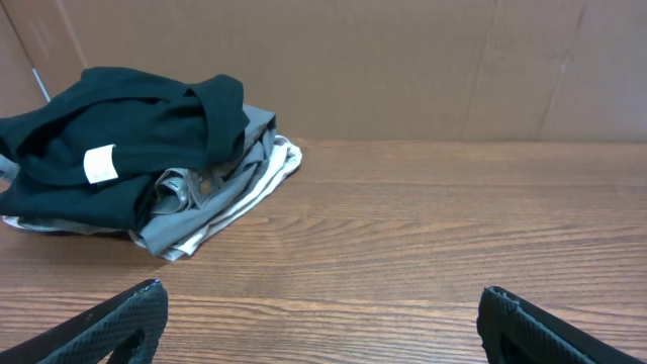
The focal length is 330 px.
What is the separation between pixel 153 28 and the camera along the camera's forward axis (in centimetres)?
52.3

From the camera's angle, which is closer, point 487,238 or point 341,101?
point 487,238

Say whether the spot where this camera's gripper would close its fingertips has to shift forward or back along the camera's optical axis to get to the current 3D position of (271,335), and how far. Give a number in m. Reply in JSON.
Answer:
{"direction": "forward", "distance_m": 0.172}

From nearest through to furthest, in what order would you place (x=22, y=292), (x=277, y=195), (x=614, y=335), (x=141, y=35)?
1. (x=614, y=335)
2. (x=22, y=292)
3. (x=277, y=195)
4. (x=141, y=35)

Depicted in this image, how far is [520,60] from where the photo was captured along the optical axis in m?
0.537

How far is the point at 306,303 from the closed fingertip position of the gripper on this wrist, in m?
0.213

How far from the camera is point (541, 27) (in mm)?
511

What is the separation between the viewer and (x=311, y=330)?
0.272 meters

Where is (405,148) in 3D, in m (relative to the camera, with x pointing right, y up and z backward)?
(0.143, 0.062, -0.582)

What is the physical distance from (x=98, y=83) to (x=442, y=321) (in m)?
0.434

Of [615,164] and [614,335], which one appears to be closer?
[614,335]

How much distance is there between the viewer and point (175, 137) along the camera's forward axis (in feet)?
1.078

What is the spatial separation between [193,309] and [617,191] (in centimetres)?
56.5

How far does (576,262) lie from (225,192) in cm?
38.3

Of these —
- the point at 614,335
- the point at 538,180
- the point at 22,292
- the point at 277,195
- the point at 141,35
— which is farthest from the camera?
the point at 141,35

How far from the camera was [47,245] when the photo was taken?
1.180 ft

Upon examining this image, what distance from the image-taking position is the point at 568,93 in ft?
1.858

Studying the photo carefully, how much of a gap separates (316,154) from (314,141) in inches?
2.16

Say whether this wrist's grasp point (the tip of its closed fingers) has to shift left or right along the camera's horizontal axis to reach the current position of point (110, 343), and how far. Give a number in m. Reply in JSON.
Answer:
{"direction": "left", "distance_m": 0.046}

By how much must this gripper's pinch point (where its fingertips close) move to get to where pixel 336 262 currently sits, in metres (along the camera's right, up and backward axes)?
(0.013, -0.048, -0.244)

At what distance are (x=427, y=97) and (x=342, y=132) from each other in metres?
0.162

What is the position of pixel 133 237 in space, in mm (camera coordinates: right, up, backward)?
(-185, -52, -315)

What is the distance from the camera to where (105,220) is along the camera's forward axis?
298 millimetres

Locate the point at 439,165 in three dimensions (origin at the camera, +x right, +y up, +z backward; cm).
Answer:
(18.4, 2.9, -52.8)

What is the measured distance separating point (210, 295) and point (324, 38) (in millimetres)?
416

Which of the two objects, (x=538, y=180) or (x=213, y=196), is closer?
(x=213, y=196)

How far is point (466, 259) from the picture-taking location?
343 mm
